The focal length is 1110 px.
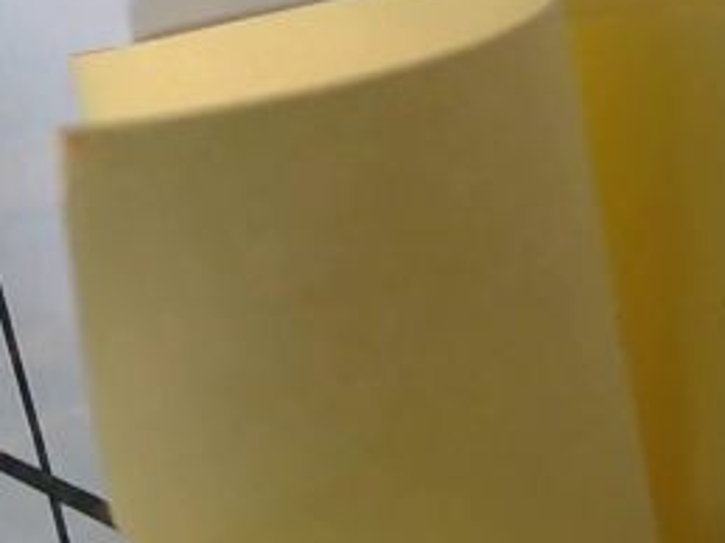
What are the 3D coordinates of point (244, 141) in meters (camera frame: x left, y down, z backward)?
(0.007, -0.008, -0.069)

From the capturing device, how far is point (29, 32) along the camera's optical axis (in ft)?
0.388

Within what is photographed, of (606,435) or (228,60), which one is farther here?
(228,60)

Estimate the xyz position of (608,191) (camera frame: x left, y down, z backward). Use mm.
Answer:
(-14, -4, -63)

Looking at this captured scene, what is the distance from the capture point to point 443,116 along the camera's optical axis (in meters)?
0.062

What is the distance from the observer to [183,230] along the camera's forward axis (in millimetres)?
74

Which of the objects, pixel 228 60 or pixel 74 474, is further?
pixel 74 474

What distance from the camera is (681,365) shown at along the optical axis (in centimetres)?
6.2

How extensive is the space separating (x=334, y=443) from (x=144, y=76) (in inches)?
1.63

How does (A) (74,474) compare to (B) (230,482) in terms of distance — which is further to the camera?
(A) (74,474)

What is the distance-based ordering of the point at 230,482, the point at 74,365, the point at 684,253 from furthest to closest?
the point at 74,365 → the point at 230,482 → the point at 684,253

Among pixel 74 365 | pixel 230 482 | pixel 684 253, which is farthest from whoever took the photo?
pixel 74 365

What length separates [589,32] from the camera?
0.062 m

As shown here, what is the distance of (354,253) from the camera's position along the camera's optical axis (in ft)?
0.221

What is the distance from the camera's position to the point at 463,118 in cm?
6.2

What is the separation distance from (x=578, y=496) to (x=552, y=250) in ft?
0.051

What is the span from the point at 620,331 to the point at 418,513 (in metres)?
0.018

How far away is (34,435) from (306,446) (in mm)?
89

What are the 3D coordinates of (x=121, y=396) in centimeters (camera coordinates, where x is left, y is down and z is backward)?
(1.9, 1.0, -8.5)

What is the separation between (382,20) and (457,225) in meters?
0.017

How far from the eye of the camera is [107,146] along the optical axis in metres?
0.076

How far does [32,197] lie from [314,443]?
0.069 metres

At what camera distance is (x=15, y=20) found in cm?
12.0
